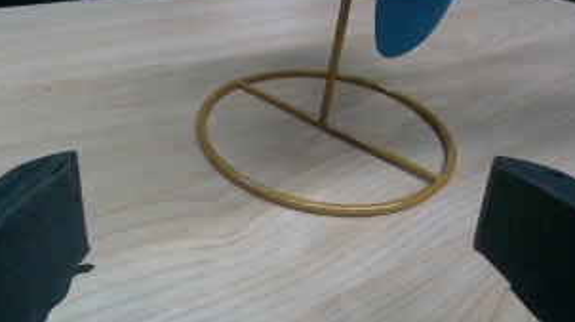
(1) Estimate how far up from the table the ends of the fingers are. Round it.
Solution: roughly 3 in
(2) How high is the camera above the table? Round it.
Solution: roughly 6 in
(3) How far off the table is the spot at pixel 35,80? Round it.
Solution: roughly 0 in
